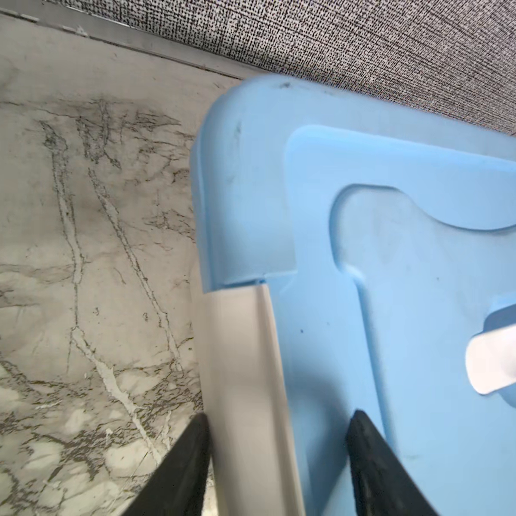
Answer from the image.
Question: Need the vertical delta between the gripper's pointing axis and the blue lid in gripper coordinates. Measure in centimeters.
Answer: Shift 4.6 cm up to line up.

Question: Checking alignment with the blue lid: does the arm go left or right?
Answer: Right for the blue lid.

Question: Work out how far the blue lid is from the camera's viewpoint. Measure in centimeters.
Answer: It's 13.1 cm away.

